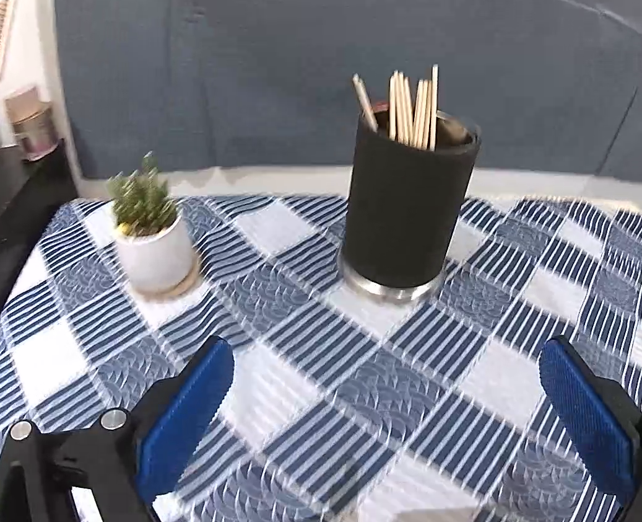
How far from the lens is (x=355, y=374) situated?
30.6 cm

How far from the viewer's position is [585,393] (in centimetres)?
7.5

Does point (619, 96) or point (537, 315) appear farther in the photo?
point (619, 96)

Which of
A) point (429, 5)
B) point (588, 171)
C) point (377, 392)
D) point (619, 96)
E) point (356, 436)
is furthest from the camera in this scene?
point (588, 171)

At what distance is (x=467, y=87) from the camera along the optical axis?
0.469 meters

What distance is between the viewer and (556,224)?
473 millimetres

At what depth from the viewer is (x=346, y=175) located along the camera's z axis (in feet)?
1.826

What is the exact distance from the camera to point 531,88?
0.469 meters

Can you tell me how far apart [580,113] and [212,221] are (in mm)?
599

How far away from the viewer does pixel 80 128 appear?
459 millimetres

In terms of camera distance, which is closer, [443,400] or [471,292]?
[443,400]

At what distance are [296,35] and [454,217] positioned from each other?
0.297 metres

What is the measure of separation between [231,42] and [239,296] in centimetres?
30.5

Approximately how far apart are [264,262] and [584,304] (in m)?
0.367

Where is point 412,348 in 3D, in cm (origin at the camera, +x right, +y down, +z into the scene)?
(8.0, 7.8, 32.7)

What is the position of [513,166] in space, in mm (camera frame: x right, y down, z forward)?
(320, -157, 568)

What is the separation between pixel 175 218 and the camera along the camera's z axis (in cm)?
33.5

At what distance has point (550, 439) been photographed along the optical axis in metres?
0.250

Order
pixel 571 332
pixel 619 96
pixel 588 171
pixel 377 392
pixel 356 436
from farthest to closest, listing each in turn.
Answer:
1. pixel 588 171
2. pixel 619 96
3. pixel 571 332
4. pixel 377 392
5. pixel 356 436

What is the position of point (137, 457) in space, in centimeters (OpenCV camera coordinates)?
(-4.2, 4.3, 7.0)

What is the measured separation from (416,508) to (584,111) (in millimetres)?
632

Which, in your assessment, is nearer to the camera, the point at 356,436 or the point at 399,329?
the point at 356,436

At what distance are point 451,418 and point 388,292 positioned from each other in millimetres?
137
